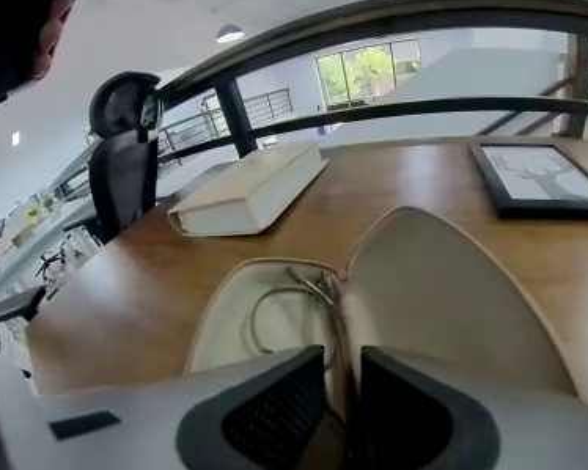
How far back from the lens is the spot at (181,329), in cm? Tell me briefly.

Measured from the camera, the spot at (181,329) is 18.8 cm away.

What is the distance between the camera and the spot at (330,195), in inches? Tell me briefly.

In camera coordinates, the spot at (330,195) has a depth of 11.6 in.

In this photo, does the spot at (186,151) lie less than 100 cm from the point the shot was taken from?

Yes

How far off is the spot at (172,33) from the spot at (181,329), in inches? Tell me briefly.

Going straight from the spot at (181,329) to the spot at (172,33) covers 233.1 in.

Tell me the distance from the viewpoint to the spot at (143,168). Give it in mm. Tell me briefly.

The depth of the spot at (143,168) is 752 mm.

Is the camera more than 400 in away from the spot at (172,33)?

No

